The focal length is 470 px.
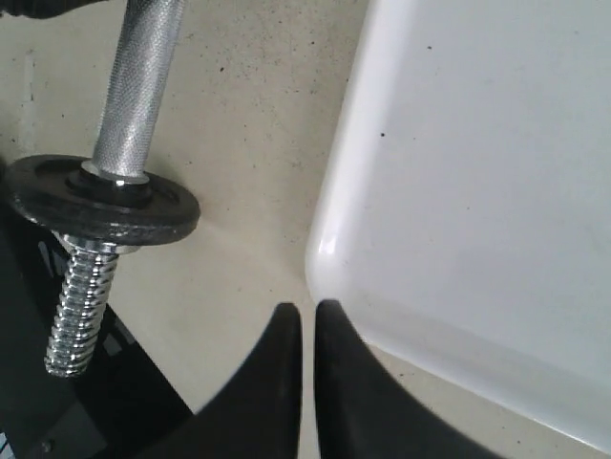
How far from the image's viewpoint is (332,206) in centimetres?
22.7

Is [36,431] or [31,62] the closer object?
[31,62]

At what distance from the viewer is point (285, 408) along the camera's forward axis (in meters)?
0.073

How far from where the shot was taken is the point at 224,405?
7.4 cm

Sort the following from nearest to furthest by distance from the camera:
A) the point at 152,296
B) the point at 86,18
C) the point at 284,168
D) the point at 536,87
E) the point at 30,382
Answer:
1. the point at 536,87
2. the point at 284,168
3. the point at 152,296
4. the point at 86,18
5. the point at 30,382

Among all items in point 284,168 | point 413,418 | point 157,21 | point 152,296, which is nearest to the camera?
point 413,418

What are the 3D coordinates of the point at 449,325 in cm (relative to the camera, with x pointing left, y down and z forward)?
(-6.2, 4.9, 20.1)

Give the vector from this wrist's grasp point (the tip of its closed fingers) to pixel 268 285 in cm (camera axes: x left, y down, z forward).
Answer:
(2.0, 0.6, 12.8)

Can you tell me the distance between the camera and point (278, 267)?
0.806 ft

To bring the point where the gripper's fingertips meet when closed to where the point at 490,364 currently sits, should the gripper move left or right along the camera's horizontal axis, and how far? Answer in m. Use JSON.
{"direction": "right", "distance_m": 0.074}

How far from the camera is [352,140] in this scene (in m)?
0.224

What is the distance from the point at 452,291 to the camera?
7.90 inches

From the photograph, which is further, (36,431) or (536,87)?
(36,431)

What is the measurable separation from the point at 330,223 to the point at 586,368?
11.7 centimetres

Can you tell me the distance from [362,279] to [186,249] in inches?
4.44

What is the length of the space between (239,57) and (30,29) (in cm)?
21.4

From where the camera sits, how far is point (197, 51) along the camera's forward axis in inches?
11.05

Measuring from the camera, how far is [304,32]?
0.802ft

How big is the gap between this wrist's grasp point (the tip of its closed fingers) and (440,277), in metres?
0.101

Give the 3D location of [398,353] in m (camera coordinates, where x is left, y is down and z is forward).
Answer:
(-0.042, 0.064, 0.211)

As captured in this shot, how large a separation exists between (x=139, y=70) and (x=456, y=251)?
16.3cm

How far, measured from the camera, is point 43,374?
41.5 cm

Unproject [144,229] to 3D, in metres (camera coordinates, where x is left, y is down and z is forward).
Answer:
(0.072, 0.009, 0.213)

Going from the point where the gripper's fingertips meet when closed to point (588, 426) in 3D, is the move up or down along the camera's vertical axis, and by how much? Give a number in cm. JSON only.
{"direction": "down", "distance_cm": 4.6}

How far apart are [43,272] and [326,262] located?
0.289 m

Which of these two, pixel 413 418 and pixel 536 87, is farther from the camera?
pixel 536 87

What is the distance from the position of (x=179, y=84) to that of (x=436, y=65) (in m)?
0.156
